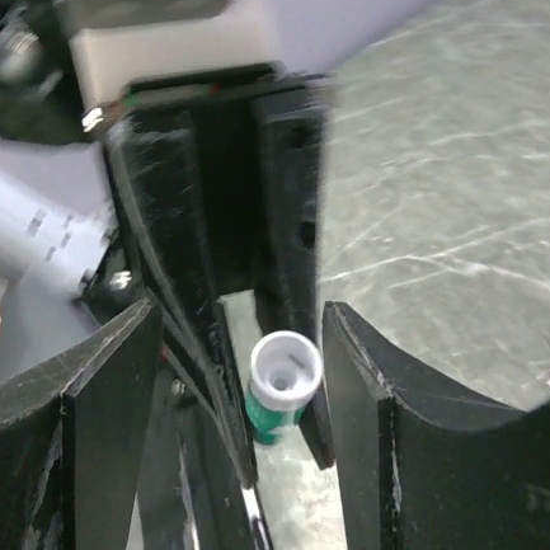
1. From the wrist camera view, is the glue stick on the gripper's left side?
No
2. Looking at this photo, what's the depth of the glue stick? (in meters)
Approximately 0.149 m
